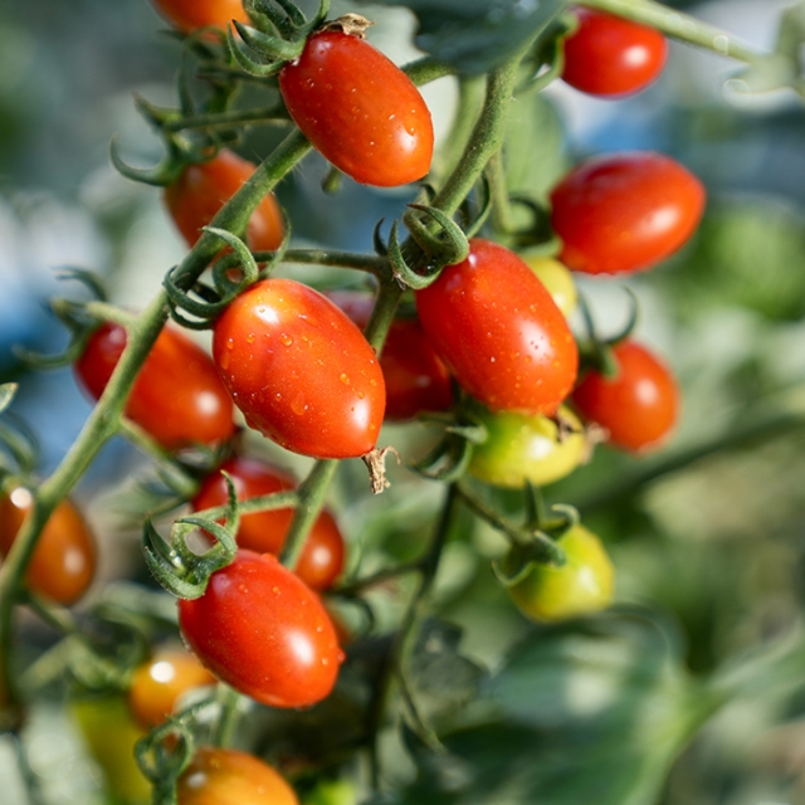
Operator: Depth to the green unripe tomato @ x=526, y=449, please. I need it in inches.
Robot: 12.0 inches.
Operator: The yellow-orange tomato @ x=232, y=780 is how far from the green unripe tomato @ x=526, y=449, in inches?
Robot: 3.5 inches.
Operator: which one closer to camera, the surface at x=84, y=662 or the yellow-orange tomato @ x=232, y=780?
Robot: The yellow-orange tomato @ x=232, y=780.
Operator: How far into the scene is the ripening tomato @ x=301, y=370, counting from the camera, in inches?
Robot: 10.3 inches.
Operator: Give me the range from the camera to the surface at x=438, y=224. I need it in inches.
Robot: 10.4 inches.
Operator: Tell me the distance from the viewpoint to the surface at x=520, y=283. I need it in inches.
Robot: 10.7 inches.
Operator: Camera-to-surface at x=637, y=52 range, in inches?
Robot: 12.3 inches.
